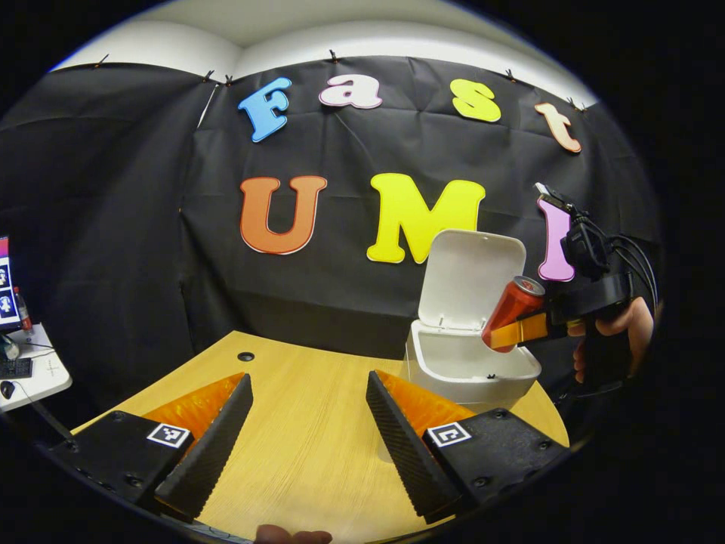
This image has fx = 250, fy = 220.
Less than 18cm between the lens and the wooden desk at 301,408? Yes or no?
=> no
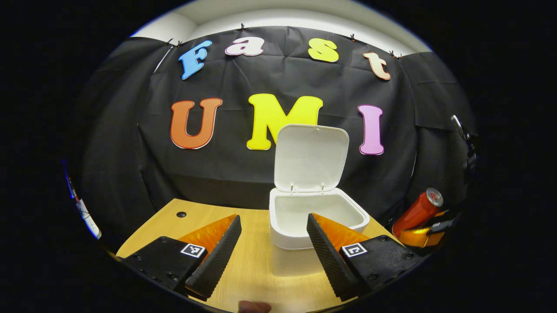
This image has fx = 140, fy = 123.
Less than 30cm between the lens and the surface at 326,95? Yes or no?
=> no
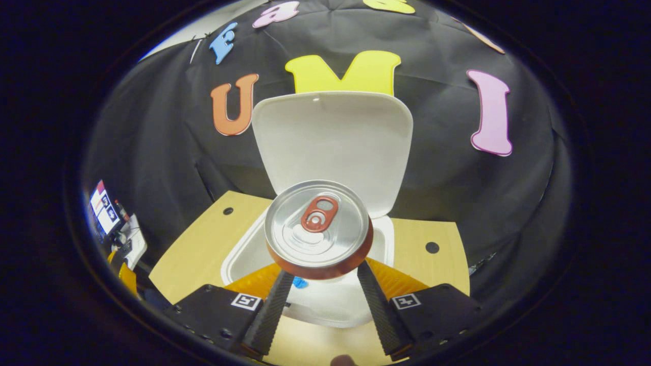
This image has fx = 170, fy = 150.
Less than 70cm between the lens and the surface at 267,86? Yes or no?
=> yes
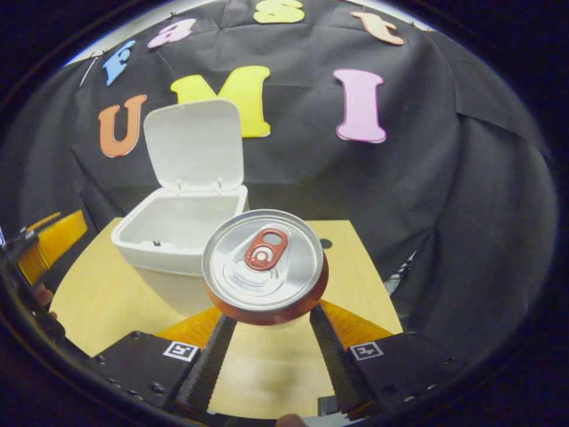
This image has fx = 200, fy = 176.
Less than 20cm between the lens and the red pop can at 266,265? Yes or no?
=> yes
